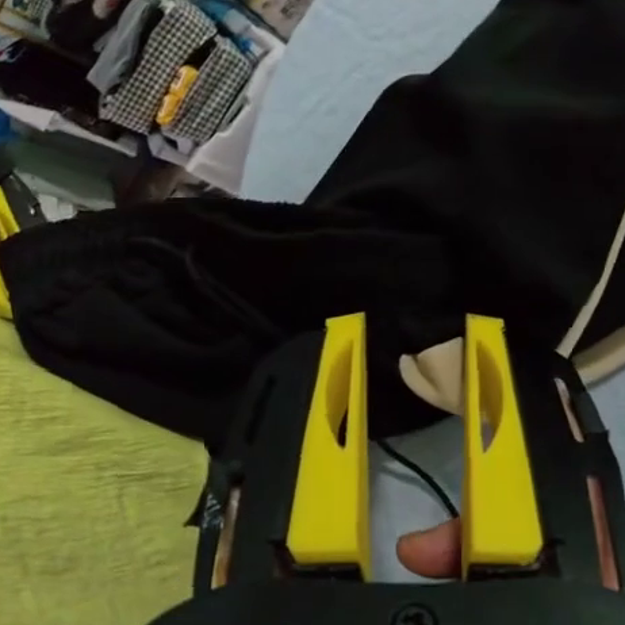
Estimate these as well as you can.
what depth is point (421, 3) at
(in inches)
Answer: 9.4 inches.
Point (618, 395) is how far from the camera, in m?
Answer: 0.124 metres.
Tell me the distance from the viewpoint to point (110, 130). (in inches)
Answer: 48.6 inches.
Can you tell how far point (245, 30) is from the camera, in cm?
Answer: 88.2 centimetres.
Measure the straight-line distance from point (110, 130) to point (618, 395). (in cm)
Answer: 158.9 centimetres.
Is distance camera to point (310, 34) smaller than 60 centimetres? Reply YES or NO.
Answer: YES.
